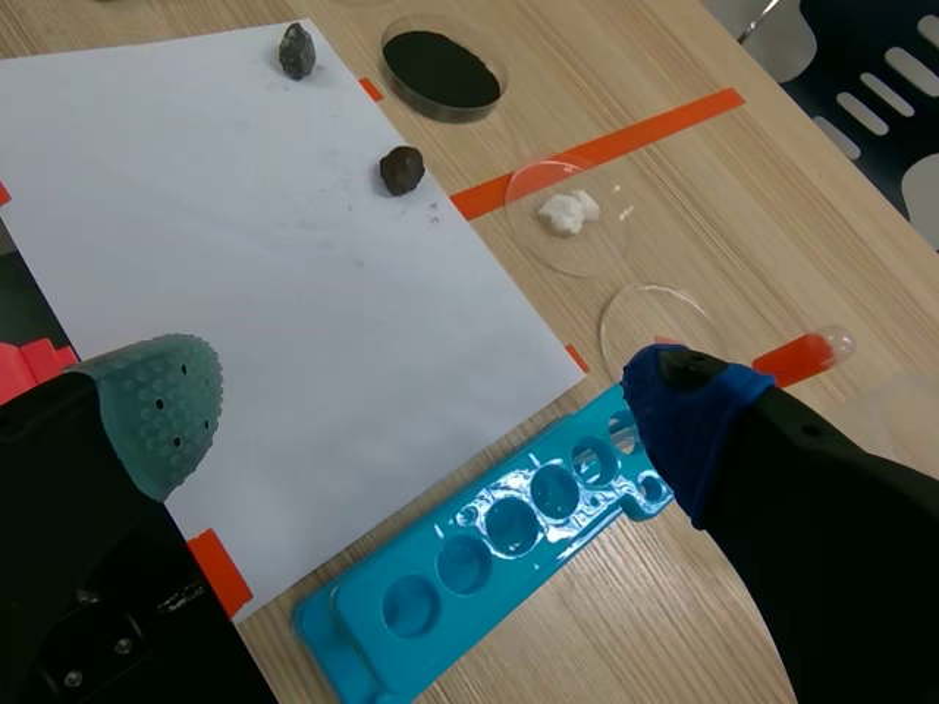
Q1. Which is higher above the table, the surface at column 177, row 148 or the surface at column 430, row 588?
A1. The surface at column 430, row 588 is higher.

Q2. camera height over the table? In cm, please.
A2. It's 26.8 cm up.

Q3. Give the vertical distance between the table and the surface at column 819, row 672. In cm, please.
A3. It's 20.1 cm up.

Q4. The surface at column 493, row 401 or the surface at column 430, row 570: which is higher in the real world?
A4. It's the surface at column 430, row 570.

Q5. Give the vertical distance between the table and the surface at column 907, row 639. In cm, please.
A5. It's 21.6 cm up.

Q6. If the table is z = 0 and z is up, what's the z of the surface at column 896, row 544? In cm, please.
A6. Its height is 21.9 cm.

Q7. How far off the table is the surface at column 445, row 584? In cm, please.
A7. It's 2.4 cm up.

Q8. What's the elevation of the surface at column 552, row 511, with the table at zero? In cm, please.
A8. It's 3.7 cm up.

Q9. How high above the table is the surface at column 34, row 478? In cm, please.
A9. Its height is 17.9 cm.

